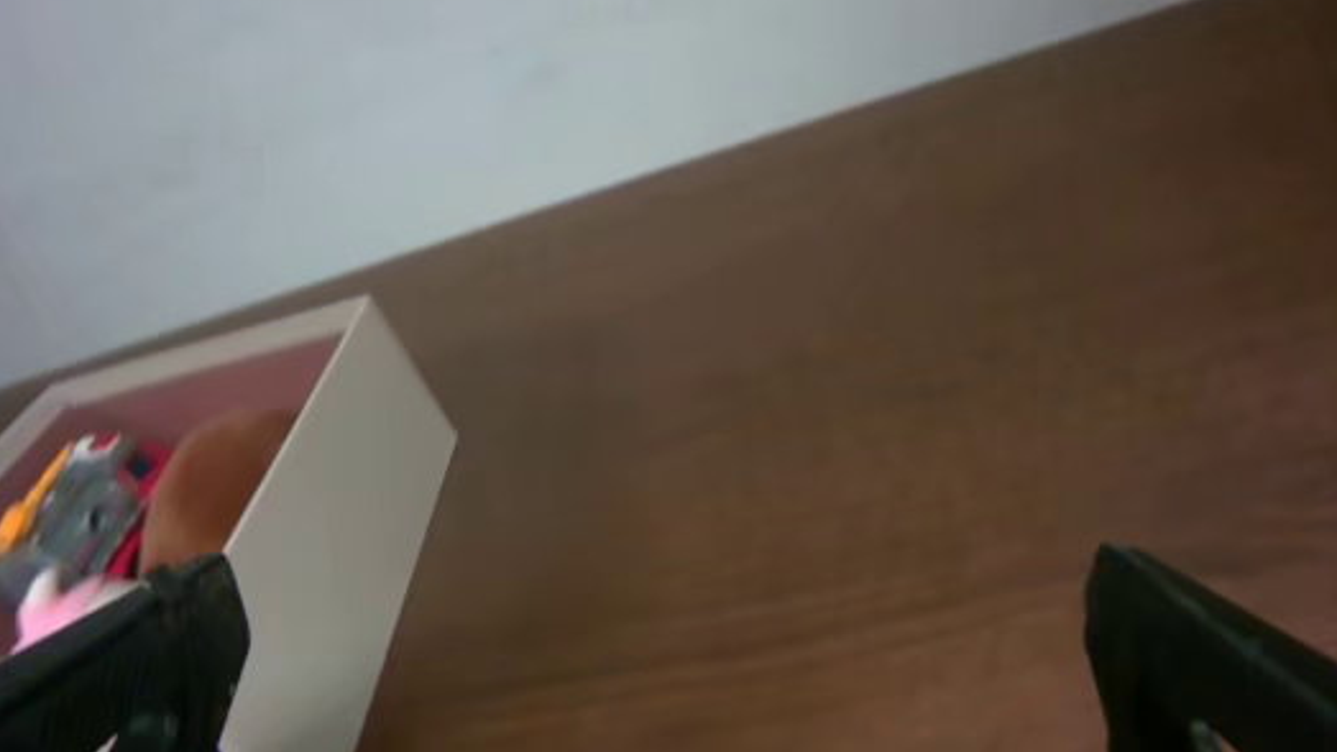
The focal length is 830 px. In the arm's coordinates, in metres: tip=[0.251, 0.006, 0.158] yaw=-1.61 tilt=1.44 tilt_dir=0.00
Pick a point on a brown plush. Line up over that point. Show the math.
Brown plush: pixel (221, 461)
Spot straight below the gripper: below the image
Gap right in the image ≈ -0.206 m
Gap up in the image ≈ 0.177 m
Image right, in the arm's axes = (cos(yaw), sin(yaw)) = (cos(-1.61), sin(-1.61)) = (-0.039, -0.999)
Image up, in the arm's axes = (-sin(yaw), cos(yaw)) = (0.999, -0.039)
Move = gap right × image right + gap up × image up = -0.206 × (-0.039, -0.999) + 0.177 × (0.999, -0.039) = (0.185, 0.199) m
New position = tip + move = (0.251, 0.006) + (0.185, 0.199) = (0.436, 0.205) m
Length of the move = √(0.185² + 0.199²) = 0.272 m
Lined up to begin with (within 0.02 m)? 0.272 ≥ 0.02, so no
